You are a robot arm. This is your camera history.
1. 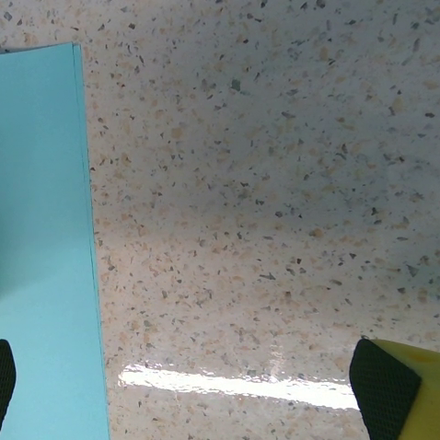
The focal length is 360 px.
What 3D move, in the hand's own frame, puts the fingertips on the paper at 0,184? Left 87 millimetres, up 13 millimetres, forward 95 millimetres.
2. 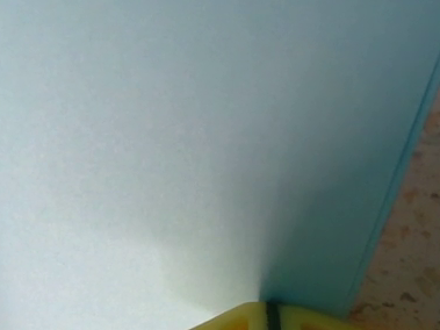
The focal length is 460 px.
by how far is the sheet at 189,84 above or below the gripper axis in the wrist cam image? Up 50 millimetres.
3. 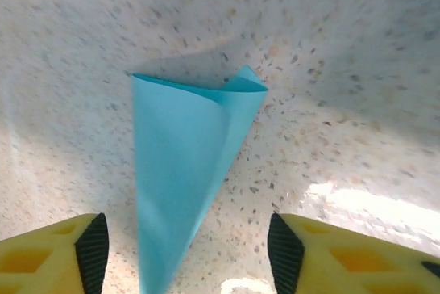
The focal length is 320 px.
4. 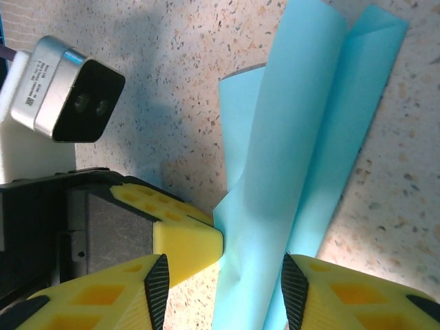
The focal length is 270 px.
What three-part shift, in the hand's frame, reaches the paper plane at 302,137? Right 29 millimetres, up 38 millimetres, forward 26 millimetres.
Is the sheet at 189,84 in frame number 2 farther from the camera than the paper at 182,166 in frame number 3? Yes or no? No.
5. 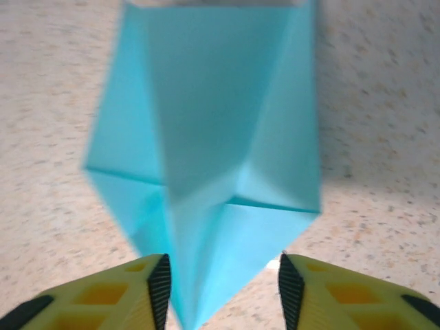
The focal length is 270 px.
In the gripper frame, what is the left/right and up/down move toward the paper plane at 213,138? Left 6 millimetres, up 25 millimetres.
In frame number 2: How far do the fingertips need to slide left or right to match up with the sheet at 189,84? Left 15 millimetres.
